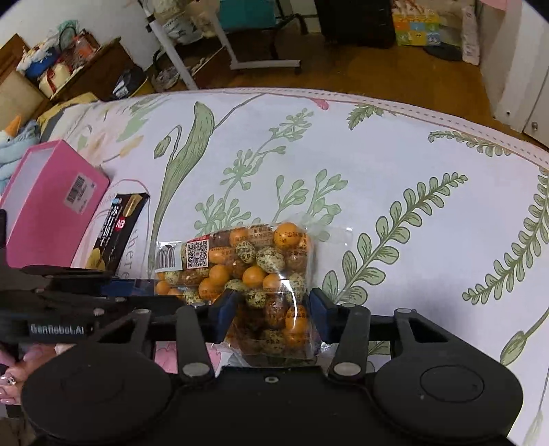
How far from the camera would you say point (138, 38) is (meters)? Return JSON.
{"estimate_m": 1.201}

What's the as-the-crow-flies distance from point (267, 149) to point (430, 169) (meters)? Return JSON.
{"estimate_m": 0.155}

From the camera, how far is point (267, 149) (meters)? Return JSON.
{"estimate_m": 0.245}

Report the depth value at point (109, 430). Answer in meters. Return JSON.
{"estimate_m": 0.032}

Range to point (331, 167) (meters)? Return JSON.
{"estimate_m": 0.211}

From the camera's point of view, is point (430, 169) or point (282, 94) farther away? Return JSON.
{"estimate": "point (282, 94)"}

